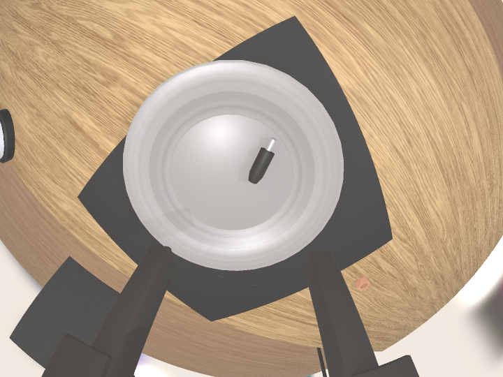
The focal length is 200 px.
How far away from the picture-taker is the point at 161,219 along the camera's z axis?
17.6cm

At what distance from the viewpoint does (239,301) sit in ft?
0.81

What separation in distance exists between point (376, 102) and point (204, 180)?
0.571ft

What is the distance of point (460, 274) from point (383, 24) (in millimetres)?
618

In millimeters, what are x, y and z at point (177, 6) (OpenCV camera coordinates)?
(-64, -157, 111)

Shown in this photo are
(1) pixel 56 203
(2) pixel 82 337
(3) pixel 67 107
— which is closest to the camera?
(3) pixel 67 107

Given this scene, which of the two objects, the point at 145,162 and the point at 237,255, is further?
the point at 237,255

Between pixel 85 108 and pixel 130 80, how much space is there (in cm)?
6.2

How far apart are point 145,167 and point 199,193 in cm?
5.5

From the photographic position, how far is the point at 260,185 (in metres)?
0.17

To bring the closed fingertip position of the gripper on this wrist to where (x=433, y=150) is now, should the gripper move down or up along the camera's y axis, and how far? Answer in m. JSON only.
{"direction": "up", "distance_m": 0.083}

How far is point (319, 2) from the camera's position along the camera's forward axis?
111mm

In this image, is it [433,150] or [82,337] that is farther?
[82,337]

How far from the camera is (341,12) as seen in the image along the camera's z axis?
0.372ft

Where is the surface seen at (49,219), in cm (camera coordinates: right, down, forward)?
(-214.7, 33.8, 131.5)

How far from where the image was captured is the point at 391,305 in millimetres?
287

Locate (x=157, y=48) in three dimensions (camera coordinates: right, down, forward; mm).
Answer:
(-80, -120, 127)

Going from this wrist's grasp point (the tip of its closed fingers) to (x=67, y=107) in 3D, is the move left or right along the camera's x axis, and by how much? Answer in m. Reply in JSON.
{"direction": "left", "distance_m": 0.195}

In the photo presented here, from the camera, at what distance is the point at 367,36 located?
122 mm

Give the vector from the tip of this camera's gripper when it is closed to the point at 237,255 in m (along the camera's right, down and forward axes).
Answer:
(-0.007, 0.029, 0.094)

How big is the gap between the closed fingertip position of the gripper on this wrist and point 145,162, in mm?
118

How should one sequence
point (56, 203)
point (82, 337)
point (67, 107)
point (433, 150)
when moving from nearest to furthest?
point (67, 107), point (433, 150), point (56, 203), point (82, 337)

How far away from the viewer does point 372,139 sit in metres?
0.16

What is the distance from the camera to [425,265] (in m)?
0.25

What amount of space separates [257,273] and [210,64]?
0.714 feet

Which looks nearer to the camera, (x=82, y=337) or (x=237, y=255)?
(x=237, y=255)

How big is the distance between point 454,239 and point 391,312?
21.0 cm
